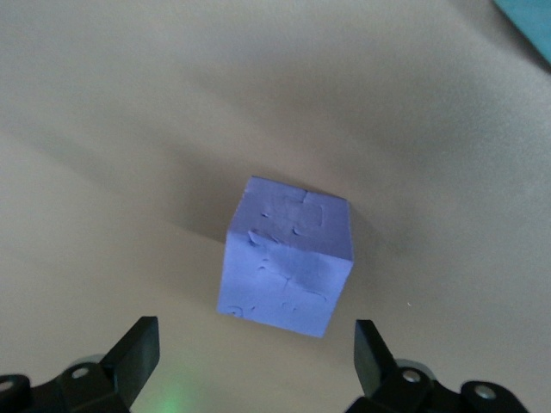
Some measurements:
### camera to the purple block at (289, 255) distance pls
I need it in centimetres.
16

### Is the purple block at (289, 255) on the gripper's right or left side?
right

### For alignment with the purple block at (289, 255), how much vertical motion in the tool frame does the gripper need? I need it in centimetres.
4 up

